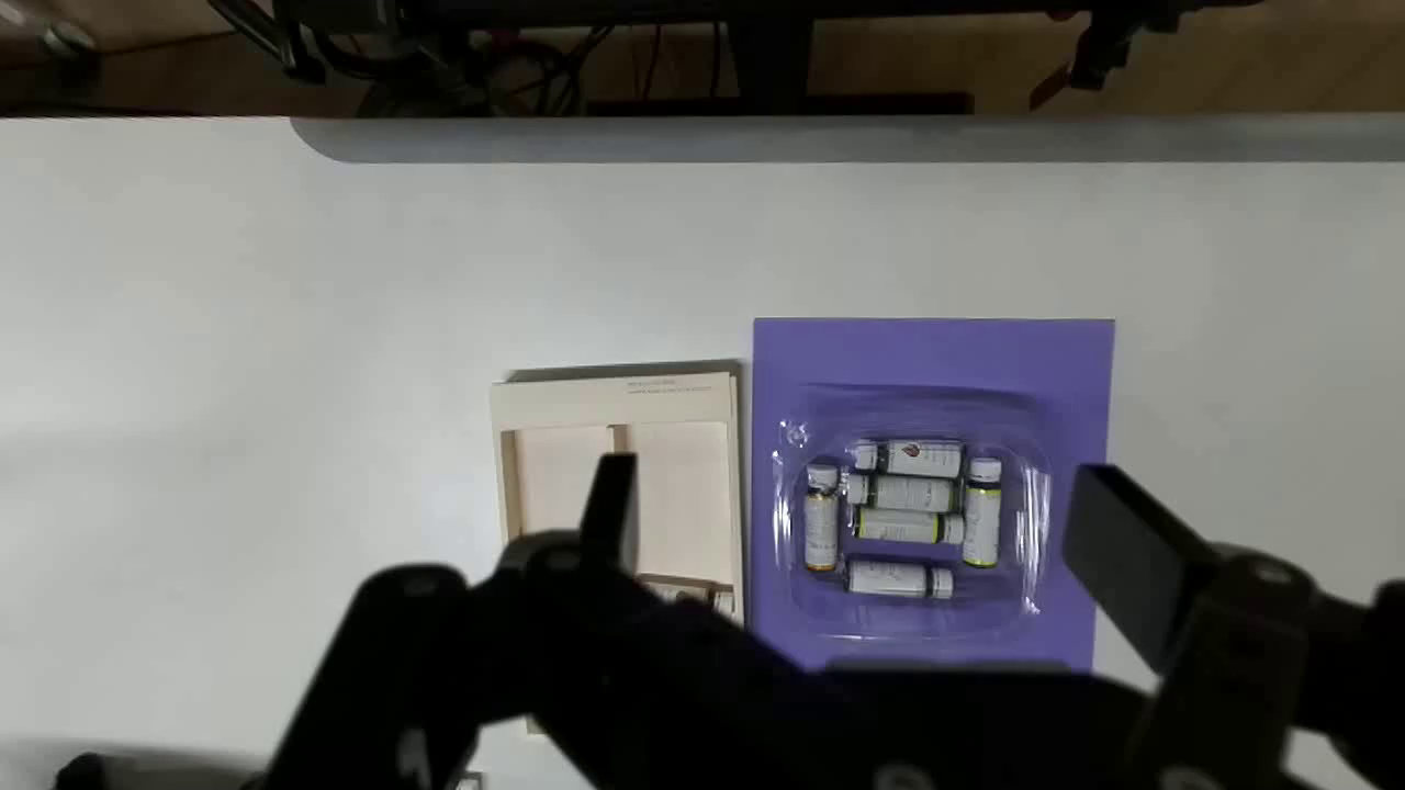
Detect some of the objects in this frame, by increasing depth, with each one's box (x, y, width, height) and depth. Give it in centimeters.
small glass vial: [851, 440, 113, 38], 57.2 cm
small glass vial: [841, 471, 117, 41], 57.4 cm
small glass vial: [963, 458, 39, 110], 57.6 cm
small glass vial: [852, 507, 113, 37], 58.4 cm
small glass vial: [803, 464, 36, 108], 58.9 cm
purple sheet: [749, 319, 365, 351], 59.1 cm
small glass vial: [845, 560, 109, 40], 59.4 cm
clear plastic container: [772, 384, 278, 259], 61.1 cm
beige divided box: [491, 371, 253, 250], 62.6 cm

